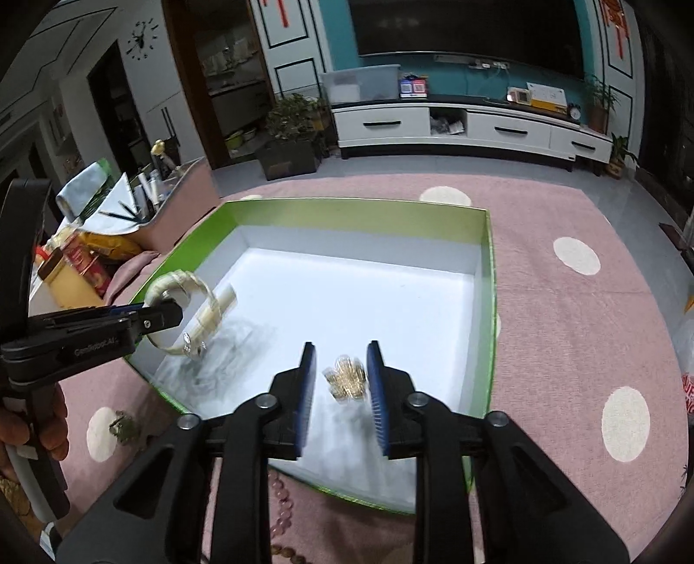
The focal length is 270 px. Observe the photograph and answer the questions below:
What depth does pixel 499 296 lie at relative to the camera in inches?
8.34

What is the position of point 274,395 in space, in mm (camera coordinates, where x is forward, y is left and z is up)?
(80, 22, -37)

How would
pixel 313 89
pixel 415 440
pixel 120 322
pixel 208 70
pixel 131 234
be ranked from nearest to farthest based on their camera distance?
pixel 415 440
pixel 120 322
pixel 131 234
pixel 313 89
pixel 208 70

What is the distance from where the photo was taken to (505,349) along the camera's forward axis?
0.177m

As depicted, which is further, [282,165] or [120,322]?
[282,165]

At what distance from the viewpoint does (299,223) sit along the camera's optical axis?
0.877ft

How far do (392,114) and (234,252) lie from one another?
151.4cm

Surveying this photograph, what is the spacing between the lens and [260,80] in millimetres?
2818

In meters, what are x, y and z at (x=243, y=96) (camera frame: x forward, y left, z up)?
(2.620, 1.260, 2.350)

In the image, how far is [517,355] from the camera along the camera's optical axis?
0.559 ft

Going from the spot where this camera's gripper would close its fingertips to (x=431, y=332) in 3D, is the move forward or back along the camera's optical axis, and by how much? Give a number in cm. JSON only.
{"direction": "forward", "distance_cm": 7.2}

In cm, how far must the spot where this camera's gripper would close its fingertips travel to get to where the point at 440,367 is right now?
8.9

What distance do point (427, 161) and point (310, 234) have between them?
4.967 ft

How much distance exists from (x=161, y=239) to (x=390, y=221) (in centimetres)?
37.4

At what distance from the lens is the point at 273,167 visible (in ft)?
5.298

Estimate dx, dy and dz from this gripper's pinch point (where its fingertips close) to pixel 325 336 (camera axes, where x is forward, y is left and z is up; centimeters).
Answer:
(8.9, 1.6, -0.8)

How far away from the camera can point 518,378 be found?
6.21 inches

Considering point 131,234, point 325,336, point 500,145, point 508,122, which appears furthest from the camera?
point 500,145

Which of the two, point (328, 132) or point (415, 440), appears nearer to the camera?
point (415, 440)

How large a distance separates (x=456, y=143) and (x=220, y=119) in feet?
8.143

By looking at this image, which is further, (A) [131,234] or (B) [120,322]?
(A) [131,234]

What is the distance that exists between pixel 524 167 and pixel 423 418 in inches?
73.79

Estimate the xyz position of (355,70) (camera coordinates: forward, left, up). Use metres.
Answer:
(1.224, -0.070, 1.257)

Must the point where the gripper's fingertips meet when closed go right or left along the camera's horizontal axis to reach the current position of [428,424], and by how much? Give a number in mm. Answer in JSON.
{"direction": "right", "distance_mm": 23}

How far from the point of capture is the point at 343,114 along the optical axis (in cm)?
144.1

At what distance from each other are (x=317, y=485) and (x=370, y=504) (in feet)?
0.073

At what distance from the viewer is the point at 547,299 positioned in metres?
0.197
